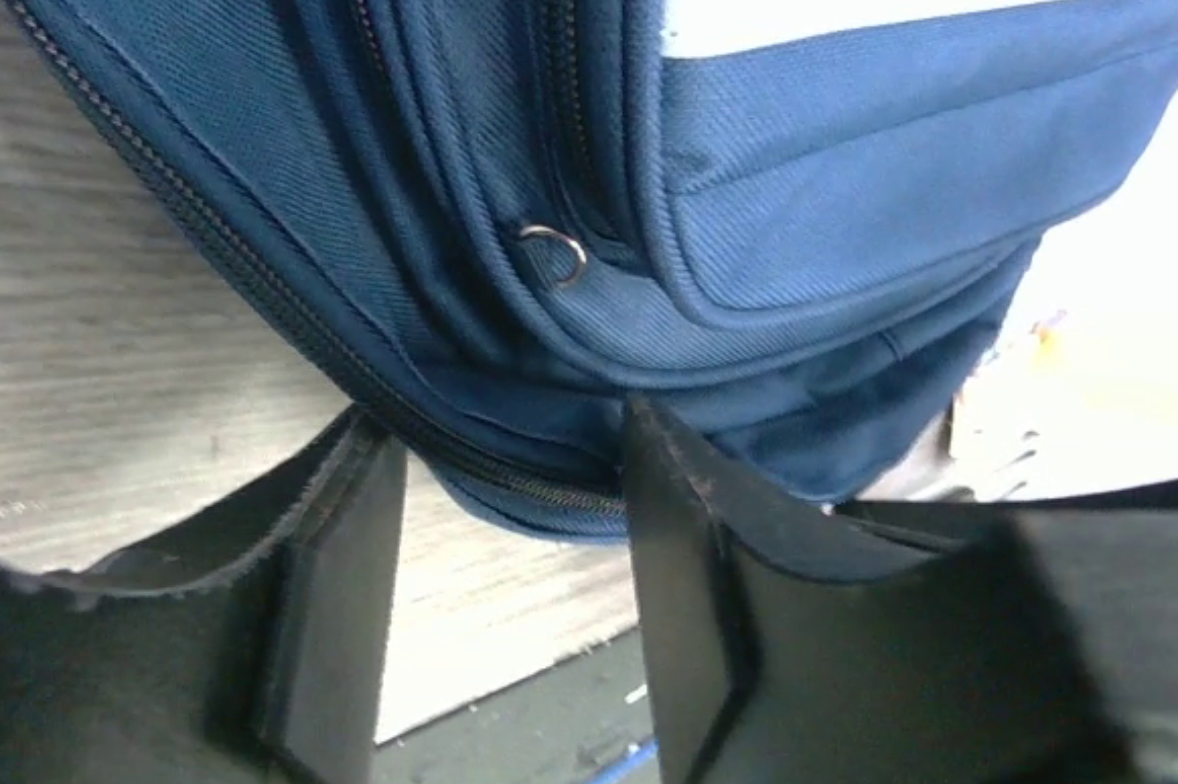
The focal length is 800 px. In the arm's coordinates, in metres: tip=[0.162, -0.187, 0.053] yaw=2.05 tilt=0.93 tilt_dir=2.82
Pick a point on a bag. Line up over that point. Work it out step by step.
Bag: at (550, 120)
Spot straight below the gripper: (513, 413)
Gap right in the picture ≈ -0.016 m (as if seen from straight overhead; perspective puts the point's pixel right of the landing spot)
Gap up in the picture ≈ 0.054 m
Picture right, in the arm's axes = (cos(yaw), sin(yaw)) = (cos(2.05), sin(2.05)) = (-0.461, 0.887)
Picture up, in the arm's axes = (-sin(yaw), cos(yaw)) = (-0.887, -0.461)
Move = gap right * picture right + gap up * picture up = -0.016 * (-0.461, 0.887) + 0.054 * (-0.887, -0.461) = (-0.041, -0.039) m
Goal = tip + move = (0.162, -0.187) + (-0.041, -0.039) = (0.121, -0.226) m
Length of the move = sqrt((-0.041)^2 + (-0.039)^2) = 0.057 m
Already lined up (within 0.02 m)? 0.057 >= 0.02, so no
